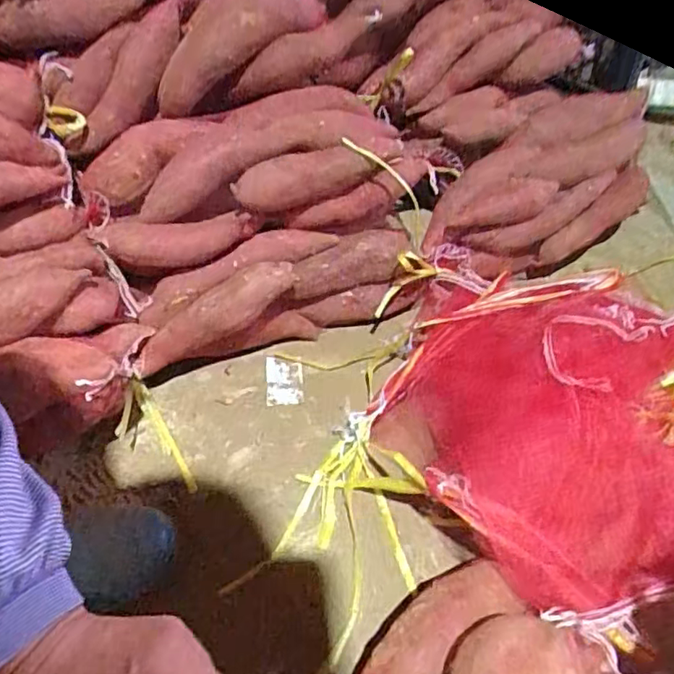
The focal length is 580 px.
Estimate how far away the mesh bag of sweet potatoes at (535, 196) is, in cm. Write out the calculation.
Edges: (431, 253), (630, 90)
Physical size ≈ 30.2 cm
Apparent size = √((630 − 431)² + (253 − 90)²) = 257 px
Distance from the camera = focal length × physical size ÷ apparent size = 580 × 30.2 ÷ 257 = 68.2 cm
